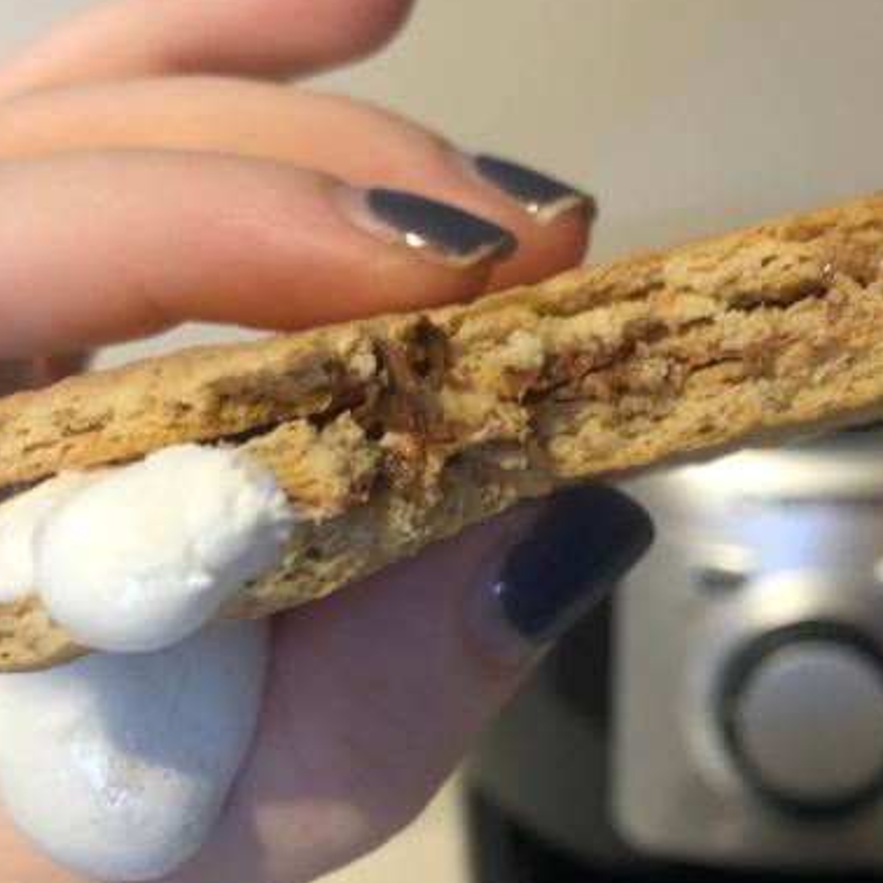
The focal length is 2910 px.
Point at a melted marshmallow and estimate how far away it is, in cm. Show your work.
Location: (153, 664)
Opposite edges: (92, 874), (162, 449)
Apparent span = √((162 − 92)² + (874 − 449)²) = 431 px
Actual span ≈ 2.7 cm
Distance = focal length × actual span ÷ apparent span = 2910 × 2.7 ÷ 431 = 18.2 cm
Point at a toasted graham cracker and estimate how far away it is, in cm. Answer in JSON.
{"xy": [519, 388], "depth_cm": 17.1}
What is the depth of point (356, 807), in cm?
19.5
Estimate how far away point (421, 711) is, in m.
0.195
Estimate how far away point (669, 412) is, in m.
0.174
